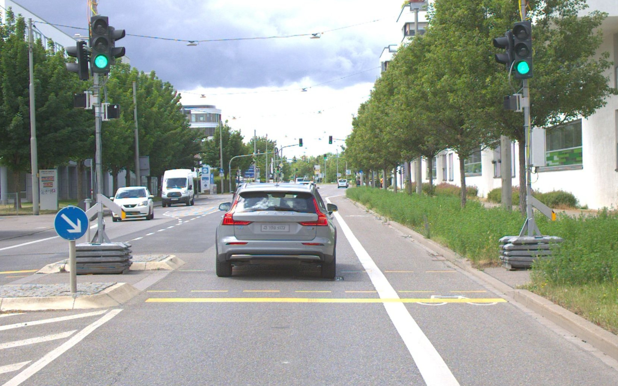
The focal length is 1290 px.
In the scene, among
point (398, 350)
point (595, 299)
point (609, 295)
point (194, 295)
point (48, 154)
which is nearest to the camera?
point (398, 350)

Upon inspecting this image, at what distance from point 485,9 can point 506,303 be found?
12.3 metres

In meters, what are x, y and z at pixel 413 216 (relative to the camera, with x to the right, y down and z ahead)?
(3.23, 0.73, 39.58)

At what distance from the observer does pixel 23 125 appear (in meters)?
68.7

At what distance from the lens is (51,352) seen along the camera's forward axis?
11490mm

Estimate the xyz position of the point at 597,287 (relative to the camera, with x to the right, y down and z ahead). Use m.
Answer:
(3.62, 1.18, 16.08)

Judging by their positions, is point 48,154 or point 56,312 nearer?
point 56,312

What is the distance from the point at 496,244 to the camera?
2188cm

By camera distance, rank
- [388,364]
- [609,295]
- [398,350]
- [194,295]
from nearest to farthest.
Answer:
[388,364] < [398,350] < [609,295] < [194,295]

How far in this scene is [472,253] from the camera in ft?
77.4

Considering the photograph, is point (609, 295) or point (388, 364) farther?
point (609, 295)

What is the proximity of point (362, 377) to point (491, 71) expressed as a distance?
17.4 metres

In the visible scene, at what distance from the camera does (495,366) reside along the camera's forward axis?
35.5 ft

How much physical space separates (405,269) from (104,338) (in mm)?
10498

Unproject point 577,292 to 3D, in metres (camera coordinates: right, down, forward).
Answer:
(3.19, 1.17, 15.27)

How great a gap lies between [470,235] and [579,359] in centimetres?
1267

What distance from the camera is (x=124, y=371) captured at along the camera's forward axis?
10.4m

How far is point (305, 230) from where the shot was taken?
1867cm

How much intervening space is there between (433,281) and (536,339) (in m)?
7.12

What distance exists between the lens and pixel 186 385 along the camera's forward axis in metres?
9.67

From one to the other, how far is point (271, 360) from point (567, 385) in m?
2.63

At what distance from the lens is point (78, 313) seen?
14838 millimetres

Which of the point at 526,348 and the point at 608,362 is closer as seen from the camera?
the point at 608,362
